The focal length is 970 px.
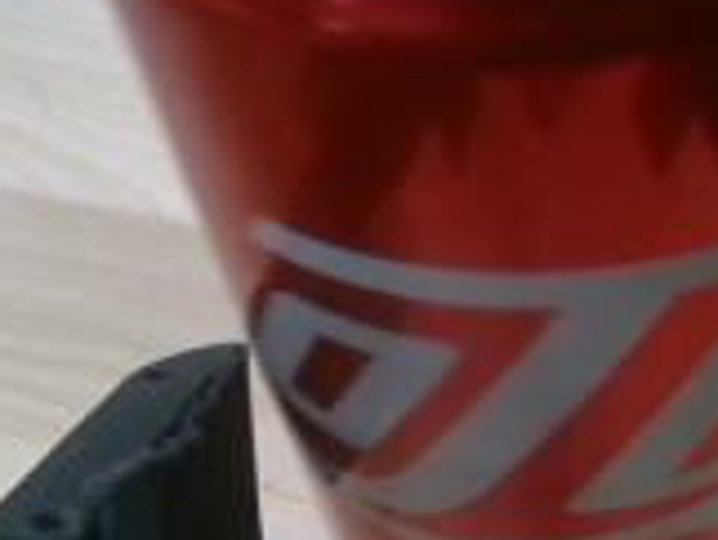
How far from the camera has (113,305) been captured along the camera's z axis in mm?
239

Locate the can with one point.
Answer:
[555, 354]

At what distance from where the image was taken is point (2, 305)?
0.245 m

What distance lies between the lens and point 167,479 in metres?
0.078

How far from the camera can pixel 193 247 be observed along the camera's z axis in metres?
0.248

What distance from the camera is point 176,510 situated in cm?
7.9

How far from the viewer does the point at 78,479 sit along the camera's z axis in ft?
0.240

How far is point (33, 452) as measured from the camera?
21.2 centimetres

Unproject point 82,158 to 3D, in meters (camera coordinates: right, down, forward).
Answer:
(-0.074, -0.030, 0.281)

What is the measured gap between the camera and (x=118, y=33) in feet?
1.068
